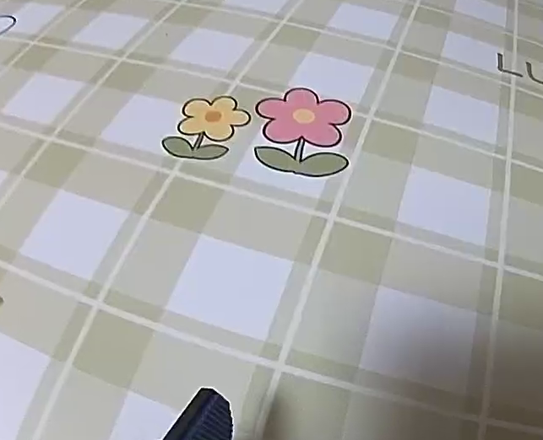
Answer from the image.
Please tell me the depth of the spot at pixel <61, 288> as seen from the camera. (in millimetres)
172 millimetres

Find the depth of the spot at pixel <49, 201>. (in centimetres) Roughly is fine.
20 centimetres

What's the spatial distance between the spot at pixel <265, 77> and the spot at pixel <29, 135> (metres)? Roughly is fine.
0.12 metres

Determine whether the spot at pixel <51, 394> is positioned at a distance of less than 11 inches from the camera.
Yes

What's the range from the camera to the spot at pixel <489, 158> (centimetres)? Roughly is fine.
21 centimetres

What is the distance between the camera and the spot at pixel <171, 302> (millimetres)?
170 millimetres

